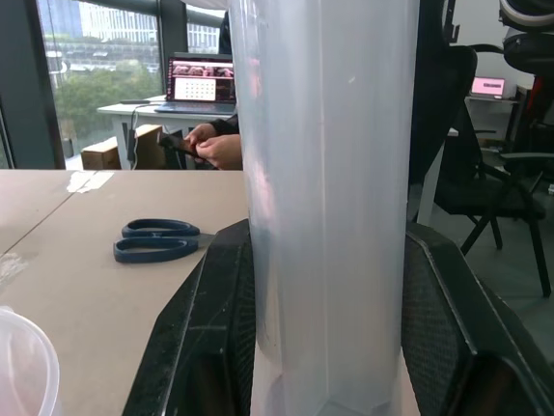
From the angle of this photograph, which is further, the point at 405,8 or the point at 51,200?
the point at 51,200

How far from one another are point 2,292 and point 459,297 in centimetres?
35.7

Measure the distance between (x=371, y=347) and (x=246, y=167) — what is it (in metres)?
0.047

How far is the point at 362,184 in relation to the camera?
2.80 inches

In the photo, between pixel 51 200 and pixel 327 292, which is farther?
pixel 51 200

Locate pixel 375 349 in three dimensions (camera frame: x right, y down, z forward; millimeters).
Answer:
(21, 30, 80)

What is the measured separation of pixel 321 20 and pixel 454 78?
944mm

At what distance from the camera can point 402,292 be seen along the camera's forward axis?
8.2cm

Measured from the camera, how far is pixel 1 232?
0.409 metres

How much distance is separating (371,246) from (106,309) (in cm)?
27.3

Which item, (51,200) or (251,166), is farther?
(51,200)

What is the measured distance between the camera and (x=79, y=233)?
0.409m

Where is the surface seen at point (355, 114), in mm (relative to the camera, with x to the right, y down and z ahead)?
(14, -17, 68)

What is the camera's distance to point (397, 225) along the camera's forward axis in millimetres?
76

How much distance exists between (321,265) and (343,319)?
0.042ft

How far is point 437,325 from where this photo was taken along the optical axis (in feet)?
0.210

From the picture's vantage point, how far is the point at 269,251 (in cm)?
8.0

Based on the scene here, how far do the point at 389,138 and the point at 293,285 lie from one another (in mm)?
35

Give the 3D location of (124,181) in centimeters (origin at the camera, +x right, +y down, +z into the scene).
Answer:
(-22.3, -3.8, 56.2)

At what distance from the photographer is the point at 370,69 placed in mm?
66

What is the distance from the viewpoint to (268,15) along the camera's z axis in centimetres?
6.7
